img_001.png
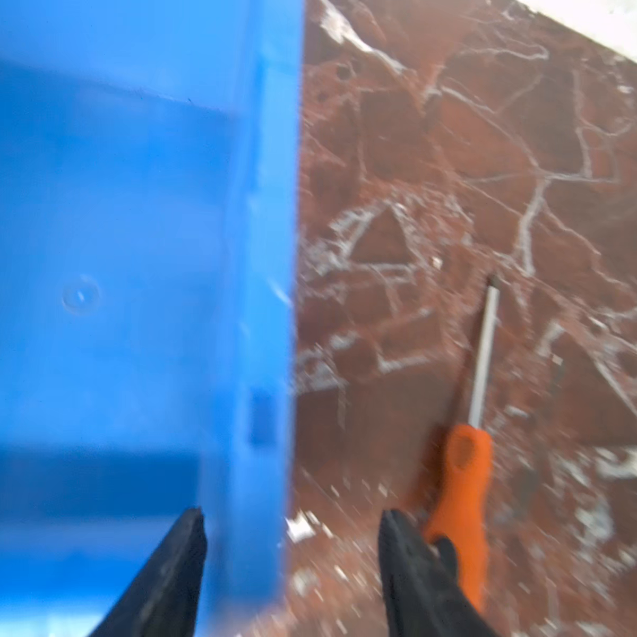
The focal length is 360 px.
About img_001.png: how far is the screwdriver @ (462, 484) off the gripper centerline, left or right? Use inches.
right: 3.6
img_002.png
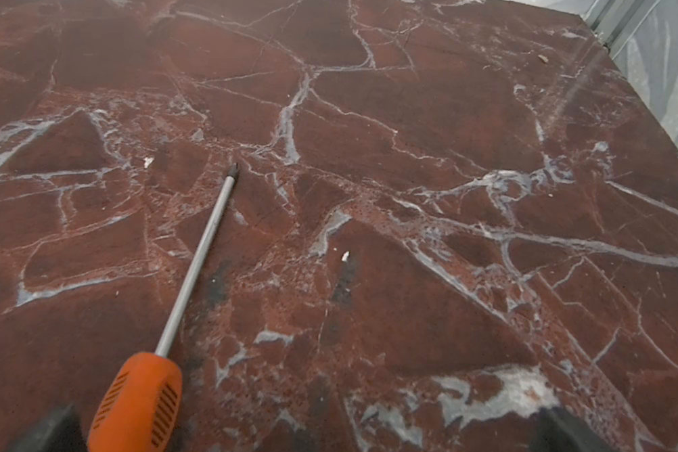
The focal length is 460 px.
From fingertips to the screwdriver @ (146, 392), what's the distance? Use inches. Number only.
2.5
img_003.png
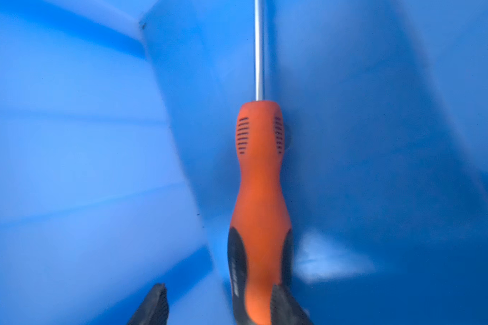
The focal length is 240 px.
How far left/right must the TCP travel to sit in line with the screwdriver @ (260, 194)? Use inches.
right: 0.8
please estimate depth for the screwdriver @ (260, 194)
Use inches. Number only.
4.2
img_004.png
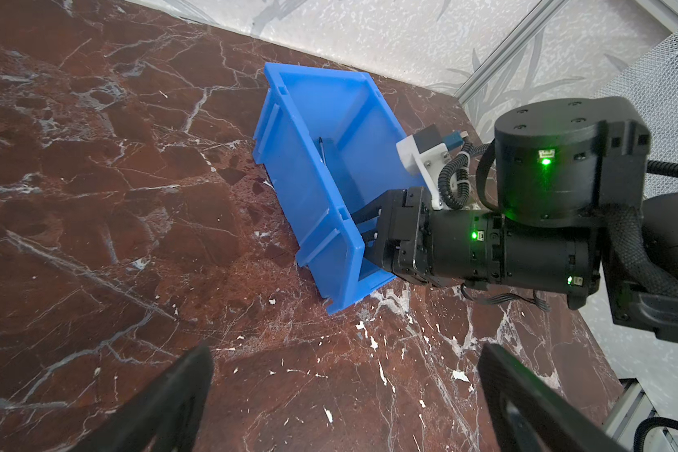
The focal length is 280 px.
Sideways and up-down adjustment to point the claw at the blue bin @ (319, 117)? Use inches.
left: 1.2, up: 0.7
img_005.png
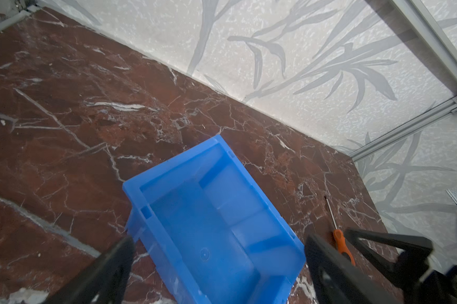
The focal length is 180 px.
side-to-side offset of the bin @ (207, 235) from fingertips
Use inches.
left: 0.6
